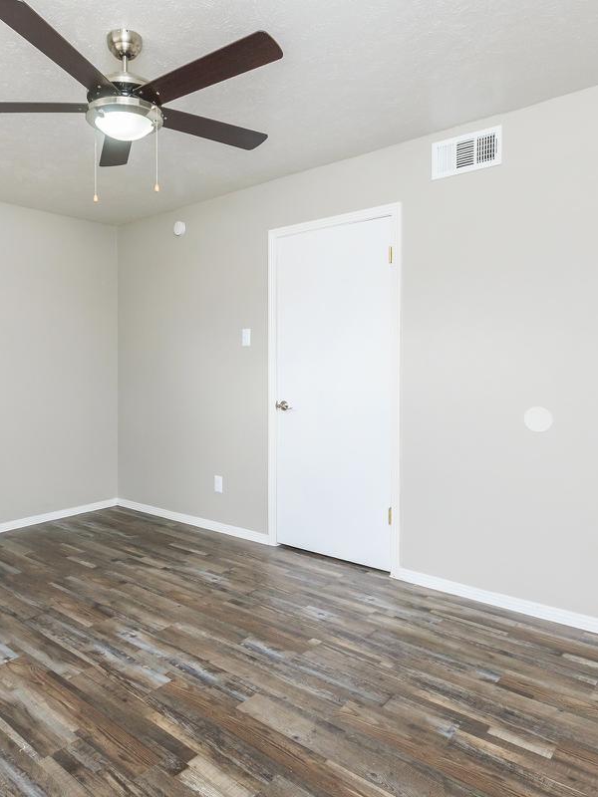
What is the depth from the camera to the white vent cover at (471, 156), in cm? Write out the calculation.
Edge pixels: (431, 162), (502, 145)
Actual size across the view: about 38.2 cm
Size in the image = sqrt((502 - 431)^2 + (162 - 145)^2) = 73 px
Focal length: about 570 px
Depth = focal length * actual size / size in the image = 570 * 38.2 / 73 = 298.3 cm
